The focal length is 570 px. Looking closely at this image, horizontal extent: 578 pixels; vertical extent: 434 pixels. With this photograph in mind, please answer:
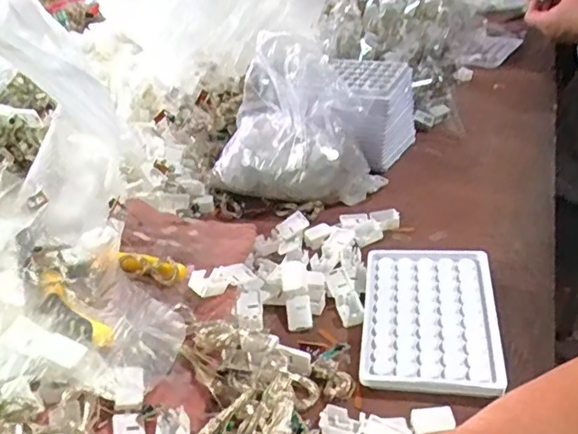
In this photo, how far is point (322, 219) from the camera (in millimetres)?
563

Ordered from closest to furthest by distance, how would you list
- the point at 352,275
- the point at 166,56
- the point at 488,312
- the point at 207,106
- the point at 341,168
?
1. the point at 488,312
2. the point at 352,275
3. the point at 341,168
4. the point at 207,106
5. the point at 166,56

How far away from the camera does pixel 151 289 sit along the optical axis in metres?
0.436

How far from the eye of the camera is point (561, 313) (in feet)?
5.023

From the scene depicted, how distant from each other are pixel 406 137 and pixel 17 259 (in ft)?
1.401

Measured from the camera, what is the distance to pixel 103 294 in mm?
395

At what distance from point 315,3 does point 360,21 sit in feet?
0.583

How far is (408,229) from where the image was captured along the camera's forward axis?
1.788 ft

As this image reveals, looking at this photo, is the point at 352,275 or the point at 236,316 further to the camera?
the point at 352,275

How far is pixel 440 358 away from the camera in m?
0.396

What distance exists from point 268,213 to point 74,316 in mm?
254

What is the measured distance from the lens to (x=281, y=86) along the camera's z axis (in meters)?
0.560

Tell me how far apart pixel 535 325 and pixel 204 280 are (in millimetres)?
251

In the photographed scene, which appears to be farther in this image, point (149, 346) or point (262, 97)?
point (262, 97)

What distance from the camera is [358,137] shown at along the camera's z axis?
594 millimetres

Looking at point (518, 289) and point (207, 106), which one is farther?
point (207, 106)

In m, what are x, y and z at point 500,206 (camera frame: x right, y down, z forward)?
(0.203, -0.010, 0.549)

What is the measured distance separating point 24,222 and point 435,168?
0.416 meters

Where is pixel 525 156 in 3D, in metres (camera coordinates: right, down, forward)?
(0.267, -0.068, 0.646)

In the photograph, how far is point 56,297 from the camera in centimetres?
39.7

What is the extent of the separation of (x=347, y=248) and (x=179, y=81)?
34.4 centimetres

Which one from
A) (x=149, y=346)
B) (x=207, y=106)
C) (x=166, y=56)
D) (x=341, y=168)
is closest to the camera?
(x=149, y=346)

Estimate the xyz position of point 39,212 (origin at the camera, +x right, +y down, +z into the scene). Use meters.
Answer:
(-0.183, -0.003, 0.418)
